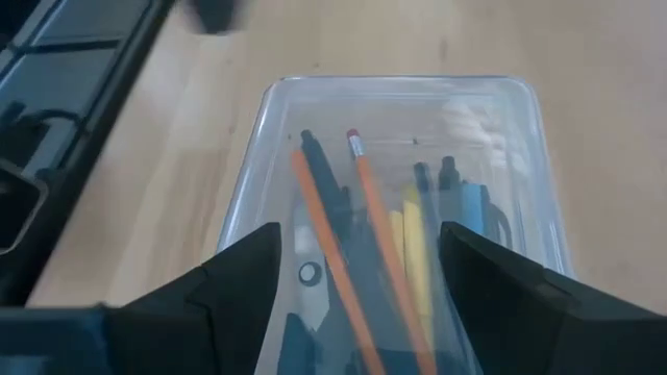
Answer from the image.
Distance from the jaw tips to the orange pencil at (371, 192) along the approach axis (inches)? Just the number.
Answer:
2.0
